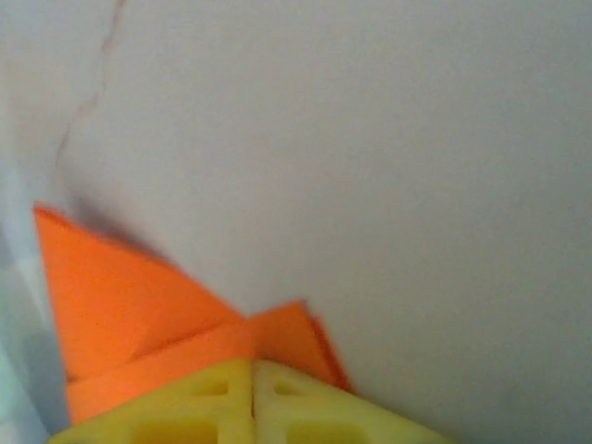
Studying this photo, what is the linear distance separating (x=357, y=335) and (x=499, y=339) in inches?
0.80

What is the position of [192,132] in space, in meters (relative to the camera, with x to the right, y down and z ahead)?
(-0.017, -0.015, 0.087)

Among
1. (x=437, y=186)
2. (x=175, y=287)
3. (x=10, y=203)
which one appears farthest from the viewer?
(x=10, y=203)

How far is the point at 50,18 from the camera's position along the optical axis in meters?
0.105

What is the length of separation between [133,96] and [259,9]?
3.5cm

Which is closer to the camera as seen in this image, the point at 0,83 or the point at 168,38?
the point at 168,38

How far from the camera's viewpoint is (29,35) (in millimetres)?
113

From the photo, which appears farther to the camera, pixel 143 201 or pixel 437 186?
pixel 143 201

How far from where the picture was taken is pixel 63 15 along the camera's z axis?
0.101 metres

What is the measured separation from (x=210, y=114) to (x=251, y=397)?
0.042 metres

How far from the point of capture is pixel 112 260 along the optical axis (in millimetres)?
112

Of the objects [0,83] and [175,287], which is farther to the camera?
[0,83]

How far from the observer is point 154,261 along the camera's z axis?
0.106 meters

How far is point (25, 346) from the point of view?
0.189 metres

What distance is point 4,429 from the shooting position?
256 millimetres

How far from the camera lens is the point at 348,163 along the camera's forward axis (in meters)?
0.069

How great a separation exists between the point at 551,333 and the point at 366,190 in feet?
0.082

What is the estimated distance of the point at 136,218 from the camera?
10.7 centimetres

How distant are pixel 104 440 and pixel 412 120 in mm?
52

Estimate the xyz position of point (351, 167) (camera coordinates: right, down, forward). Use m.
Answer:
(0.007, -0.007, 0.069)

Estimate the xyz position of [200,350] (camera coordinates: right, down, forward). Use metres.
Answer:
(-0.018, 0.024, 0.104)

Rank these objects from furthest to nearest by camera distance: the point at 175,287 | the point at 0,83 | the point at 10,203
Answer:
the point at 10,203 → the point at 0,83 → the point at 175,287

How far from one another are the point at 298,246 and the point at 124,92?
4.5 centimetres
